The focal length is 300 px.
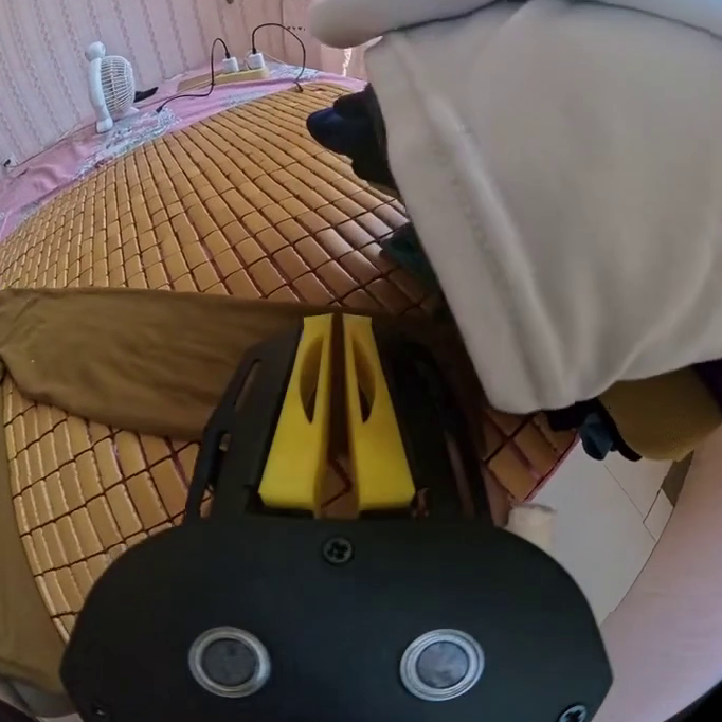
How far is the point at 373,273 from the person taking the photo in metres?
0.251

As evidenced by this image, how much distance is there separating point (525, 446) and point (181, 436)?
0.232 metres

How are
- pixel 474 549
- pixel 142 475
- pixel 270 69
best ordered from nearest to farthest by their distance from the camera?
pixel 474 549 < pixel 142 475 < pixel 270 69

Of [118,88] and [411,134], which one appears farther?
[118,88]

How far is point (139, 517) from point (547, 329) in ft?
0.797

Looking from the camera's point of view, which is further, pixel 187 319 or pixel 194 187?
pixel 194 187

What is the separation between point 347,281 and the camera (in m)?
0.246

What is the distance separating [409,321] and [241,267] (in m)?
0.162

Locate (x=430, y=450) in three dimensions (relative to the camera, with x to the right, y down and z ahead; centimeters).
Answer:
(1.7, 2.2, 7.2)

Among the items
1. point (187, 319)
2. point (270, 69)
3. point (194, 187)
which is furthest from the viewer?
point (270, 69)

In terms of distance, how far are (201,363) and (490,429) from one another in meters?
0.210

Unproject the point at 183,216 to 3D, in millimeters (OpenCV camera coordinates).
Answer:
(-220, -173, 295)

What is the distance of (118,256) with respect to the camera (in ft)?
0.868

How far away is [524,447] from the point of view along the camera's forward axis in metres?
0.181

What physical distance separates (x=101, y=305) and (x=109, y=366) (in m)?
0.081

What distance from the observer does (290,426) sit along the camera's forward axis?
2.96 inches

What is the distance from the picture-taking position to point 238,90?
1.876 ft

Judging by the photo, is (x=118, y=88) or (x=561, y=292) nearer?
(x=561, y=292)

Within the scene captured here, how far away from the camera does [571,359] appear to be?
0.176ft

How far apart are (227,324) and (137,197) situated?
33.7 centimetres

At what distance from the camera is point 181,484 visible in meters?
0.169

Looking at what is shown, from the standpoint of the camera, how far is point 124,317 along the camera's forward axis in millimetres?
219

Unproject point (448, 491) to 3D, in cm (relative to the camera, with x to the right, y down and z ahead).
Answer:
(2.0, 3.0, 6.4)
